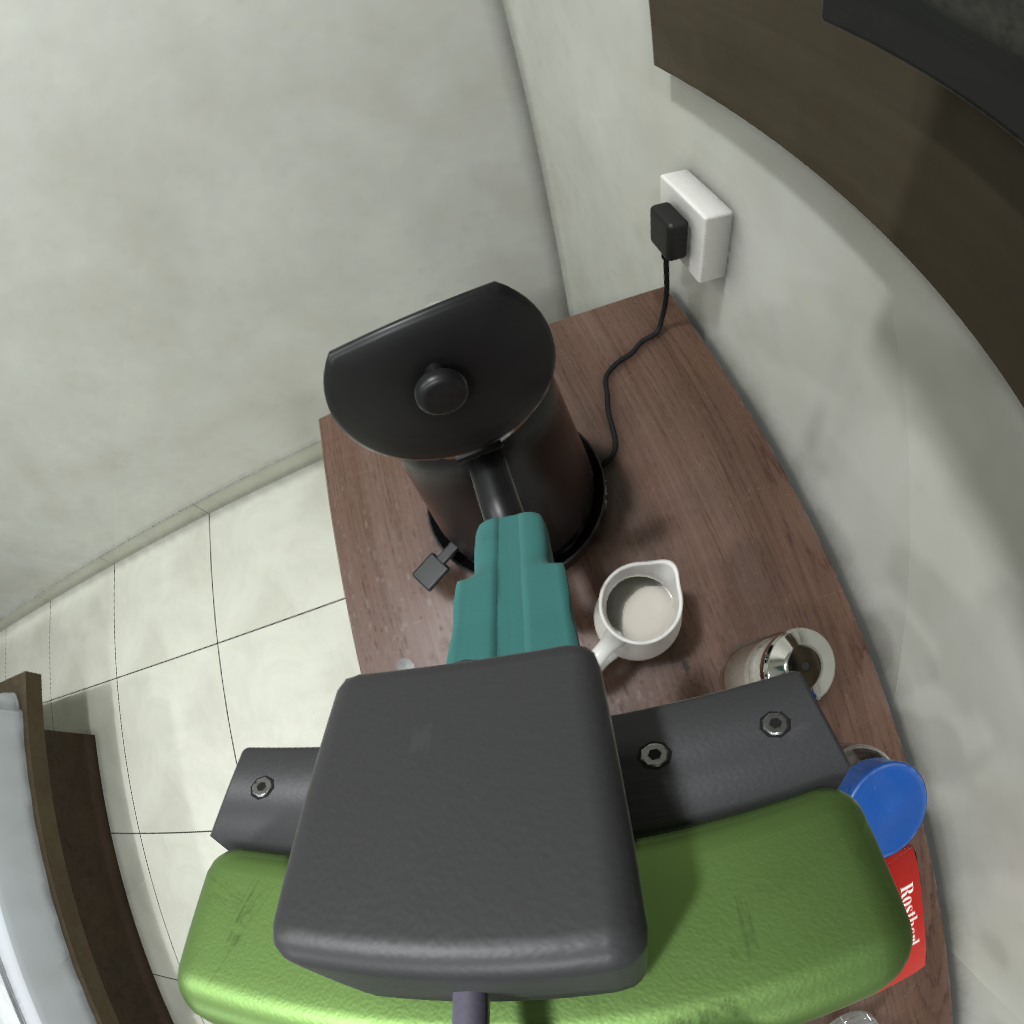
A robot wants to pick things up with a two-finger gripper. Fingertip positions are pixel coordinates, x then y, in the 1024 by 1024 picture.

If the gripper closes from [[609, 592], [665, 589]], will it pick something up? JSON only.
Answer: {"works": false, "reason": "too_narrow"}

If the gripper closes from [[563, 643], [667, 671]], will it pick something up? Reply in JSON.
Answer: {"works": false, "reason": "slips"}

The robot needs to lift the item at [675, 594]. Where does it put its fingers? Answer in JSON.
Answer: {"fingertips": [[586, 598], [690, 619]]}

